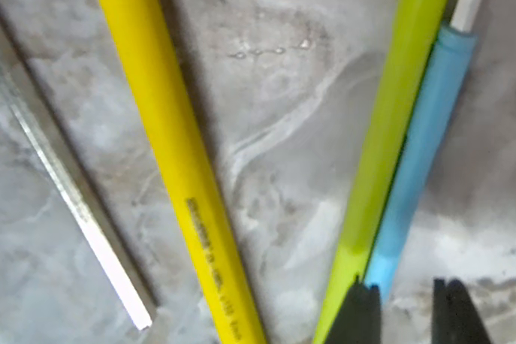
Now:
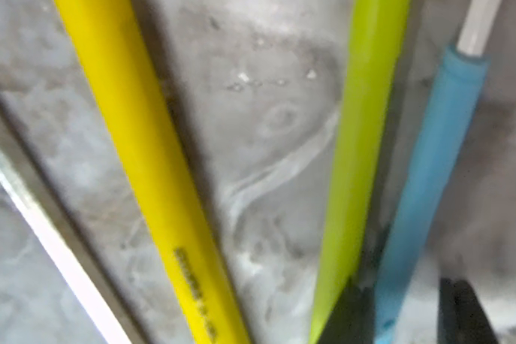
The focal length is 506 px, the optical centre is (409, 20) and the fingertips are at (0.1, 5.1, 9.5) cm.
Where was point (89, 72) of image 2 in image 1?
[118, 42]
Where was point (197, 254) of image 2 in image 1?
[206, 205]
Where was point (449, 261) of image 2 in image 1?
[425, 216]
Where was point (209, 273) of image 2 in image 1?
[215, 223]
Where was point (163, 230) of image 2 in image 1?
[179, 187]
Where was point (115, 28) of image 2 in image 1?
[140, 2]
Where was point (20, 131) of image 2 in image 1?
[47, 95]
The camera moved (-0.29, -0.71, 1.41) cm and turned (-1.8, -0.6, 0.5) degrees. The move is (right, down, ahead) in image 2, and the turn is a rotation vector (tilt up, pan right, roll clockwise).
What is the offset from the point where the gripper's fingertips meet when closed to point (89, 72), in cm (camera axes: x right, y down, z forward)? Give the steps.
Same point in image 1: (118, 42)
Lens distortion: small
Corrected for the turn = (118, 42) rotated by (1.8, 0.6, -0.5) degrees = (125, 29)
Disparity in y = 29 − 72 = -43 px
Pixels from centre = 29 − 20 = 9 px
Depth = (focal length × move down − pixels from centre × move ahead) / disparity = (506 × (-0.71) − 9 × 1.41) / (-43) = (-359.26 − 12.69) / (-43) = -371.95 / (-43) = 8.7 cm
Right of the camera = (x − centre x) × depth / focal length = (89 − 409) × 8.7 / 506 = -5.5 cm
Down from the camera = (y − centre y) × depth / focal length = (72 − 20) × 8.7 / 506 = 0.9 cm
Offset = (right, down, depth) − fingertips = (-5.5, 0.9, 8.7) − (0.1, 5.1, 9.5) = (-5.6, -4.2, -0.8) cm
Is that point where the fingertips would close? no
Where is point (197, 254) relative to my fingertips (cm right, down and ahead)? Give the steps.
Same point in image 1: (206, 205)
Lens distortion: small
Corrected for the turn = (206, 205) rotated by (1.8, 0.6, -0.5) degrees = (216, 188)
Disparity in y = 188 − 254 = -66 px
Pixels from centre = 188 − 20 = 168 px
Depth = (focal length × move down − pixels from centre × move ahead) / disparity = (506 × (-0.71) − 168 × 1.41) / (-66) = (-359.26 − 236.88) / (-66) = -596.14 / (-66) = 9.0 cm
Right of the camera ≈ -3.8 cm
Down from the camera ≈ 3.9 cm
Offset = (right, down, depth) − fingertips = (-3.8, 3.9, 9.0) − (0.1, 5.1, 9.5) = (-3.9, -1.2, -0.5) cm
Is that point where the fingertips would close? maybe
